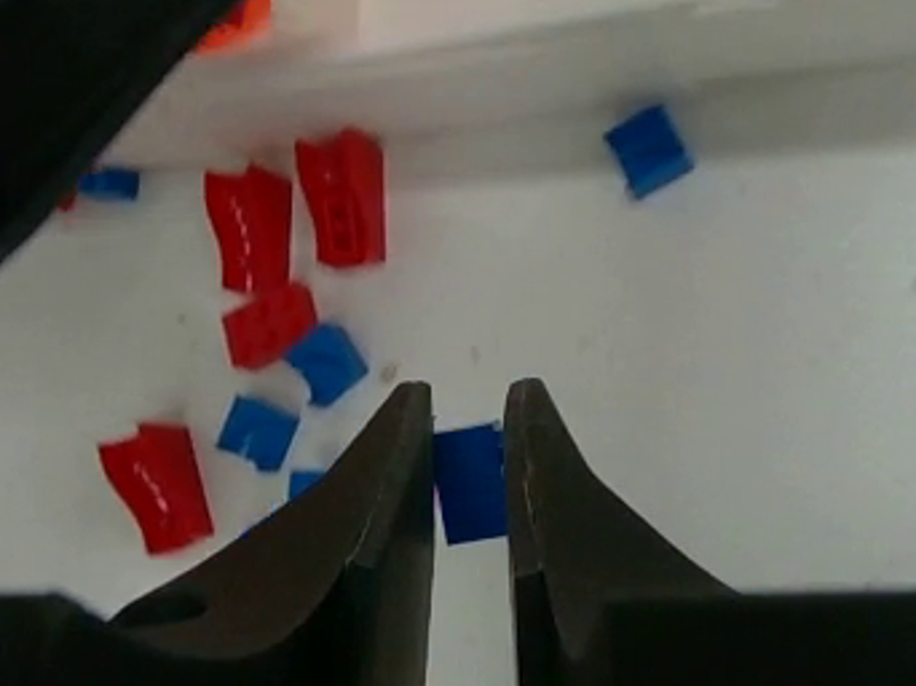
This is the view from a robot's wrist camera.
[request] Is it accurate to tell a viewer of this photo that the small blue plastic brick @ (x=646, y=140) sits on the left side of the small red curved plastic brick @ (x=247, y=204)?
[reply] no
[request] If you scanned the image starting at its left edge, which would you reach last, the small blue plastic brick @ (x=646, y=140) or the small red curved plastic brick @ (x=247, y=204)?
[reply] the small blue plastic brick
